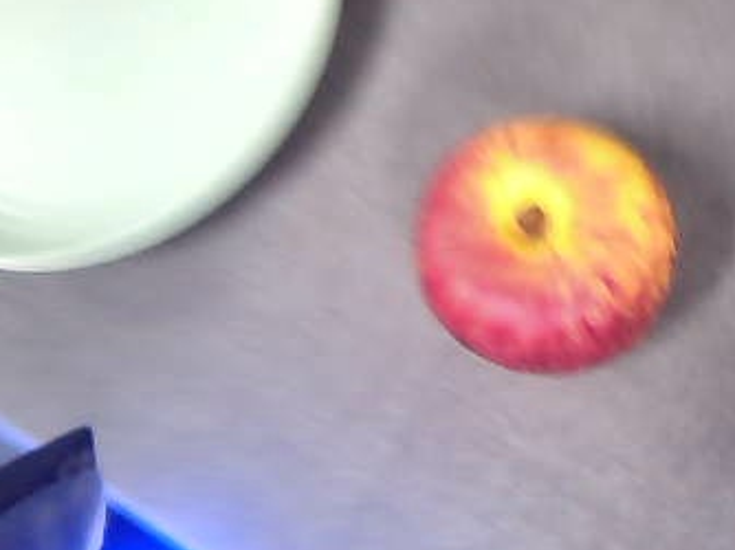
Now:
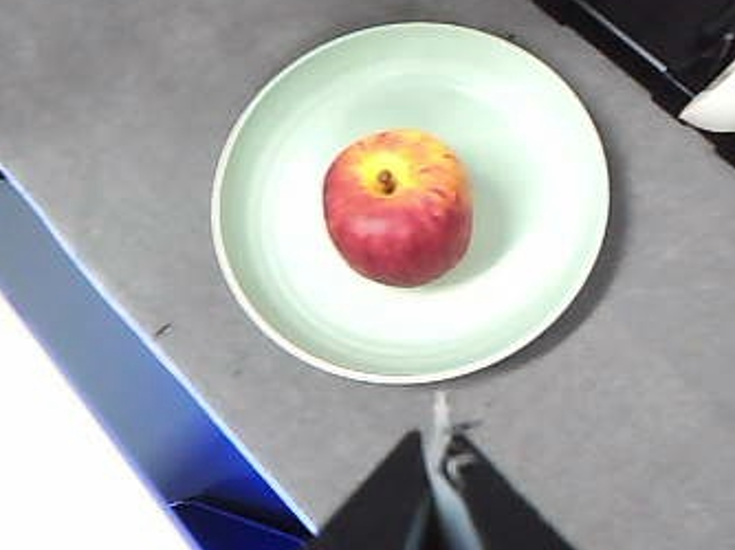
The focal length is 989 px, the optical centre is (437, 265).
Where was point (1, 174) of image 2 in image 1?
out of view
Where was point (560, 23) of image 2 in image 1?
out of view
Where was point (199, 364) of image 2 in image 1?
out of view
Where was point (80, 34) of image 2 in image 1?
out of view
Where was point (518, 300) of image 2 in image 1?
[259, 88]
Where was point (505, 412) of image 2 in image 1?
[292, 245]
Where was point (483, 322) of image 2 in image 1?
[222, 135]
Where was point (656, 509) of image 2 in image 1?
hidden
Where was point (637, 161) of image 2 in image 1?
out of view
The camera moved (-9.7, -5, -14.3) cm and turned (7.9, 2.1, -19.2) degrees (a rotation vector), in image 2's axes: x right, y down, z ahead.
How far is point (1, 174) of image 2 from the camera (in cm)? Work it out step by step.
Same point in image 1: out of view, so can't triangulate
Estimated depth: about 55.0 cm
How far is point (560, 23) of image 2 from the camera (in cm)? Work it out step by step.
Same point in image 1: out of view, so can't triangulate
Estimated depth: about 55.7 cm
